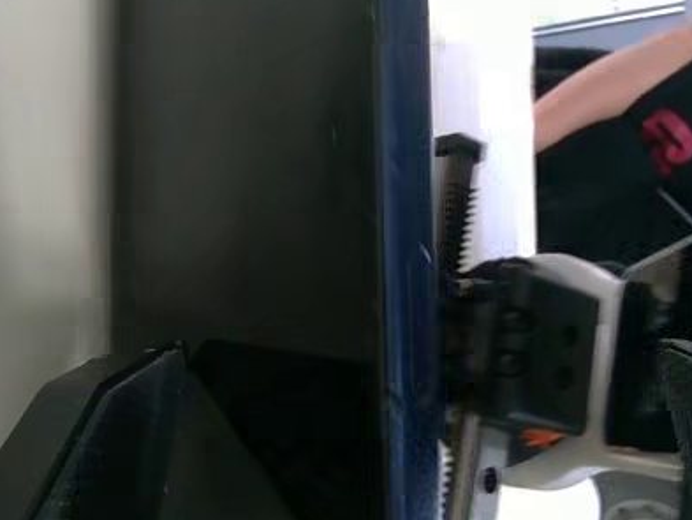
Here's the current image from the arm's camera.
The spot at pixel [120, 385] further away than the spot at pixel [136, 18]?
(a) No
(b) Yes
(a) No
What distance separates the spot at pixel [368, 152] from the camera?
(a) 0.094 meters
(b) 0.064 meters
(a) 0.094 meters
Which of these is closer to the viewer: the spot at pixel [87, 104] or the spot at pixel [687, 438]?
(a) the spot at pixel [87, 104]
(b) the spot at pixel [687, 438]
(b) the spot at pixel [687, 438]
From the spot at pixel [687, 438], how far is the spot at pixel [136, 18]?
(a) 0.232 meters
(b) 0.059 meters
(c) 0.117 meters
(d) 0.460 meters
(c) 0.117 meters
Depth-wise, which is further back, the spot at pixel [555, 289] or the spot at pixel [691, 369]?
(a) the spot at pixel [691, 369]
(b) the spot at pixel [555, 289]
(b) the spot at pixel [555, 289]
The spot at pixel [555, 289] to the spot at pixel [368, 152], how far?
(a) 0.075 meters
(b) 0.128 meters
(a) 0.075 meters
